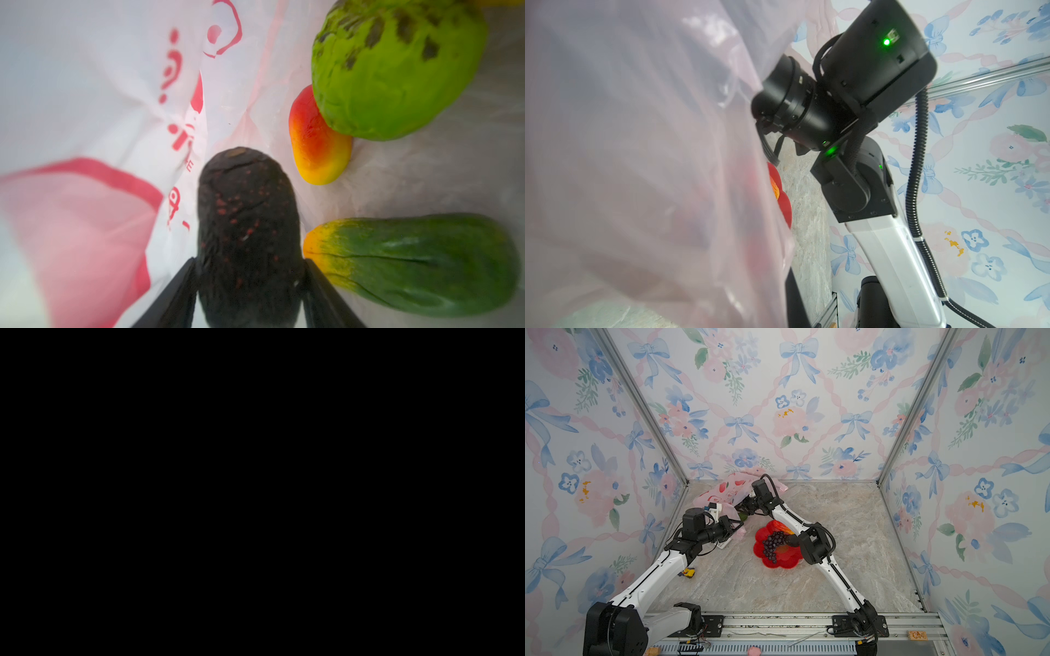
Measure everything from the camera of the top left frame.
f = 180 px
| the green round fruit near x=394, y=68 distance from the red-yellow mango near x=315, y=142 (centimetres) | 7.4 |
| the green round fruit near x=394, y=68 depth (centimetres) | 6.6 |
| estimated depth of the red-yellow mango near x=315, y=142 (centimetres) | 13.9 |
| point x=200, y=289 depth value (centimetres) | 7.0 |
